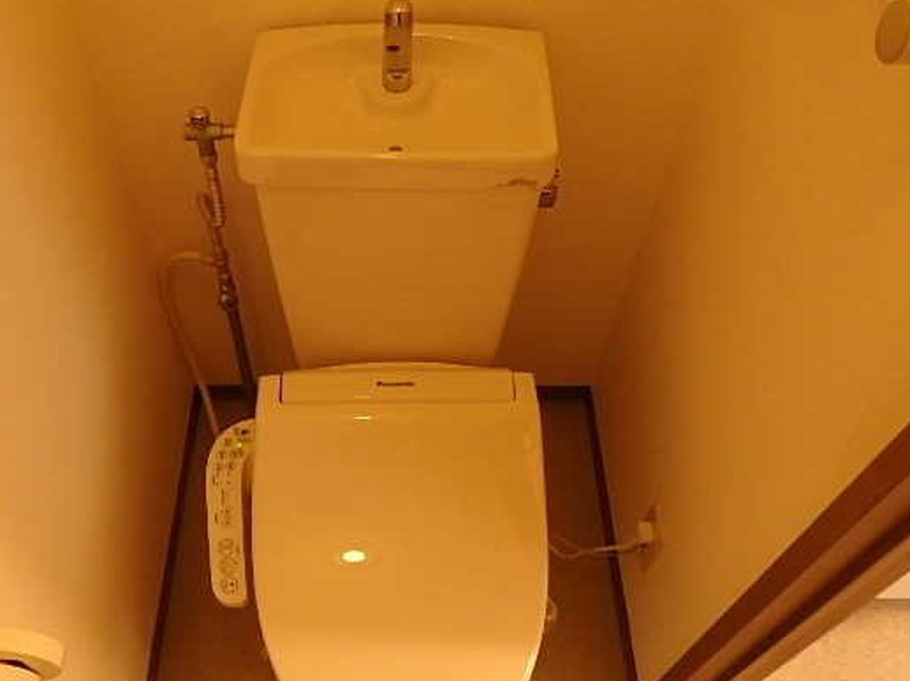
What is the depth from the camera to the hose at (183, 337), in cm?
129.8
